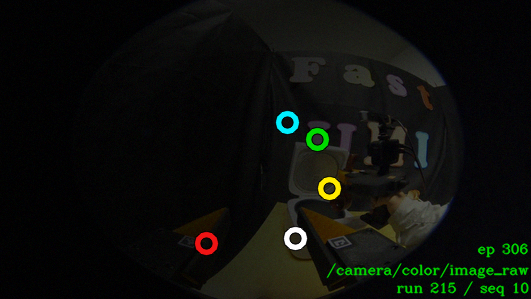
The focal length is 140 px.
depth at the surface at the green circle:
0.802 m
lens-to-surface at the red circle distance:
0.069 m
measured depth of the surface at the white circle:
0.305 m
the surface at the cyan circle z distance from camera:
0.844 m
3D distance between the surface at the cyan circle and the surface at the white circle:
0.740 m
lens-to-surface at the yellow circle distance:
0.506 m
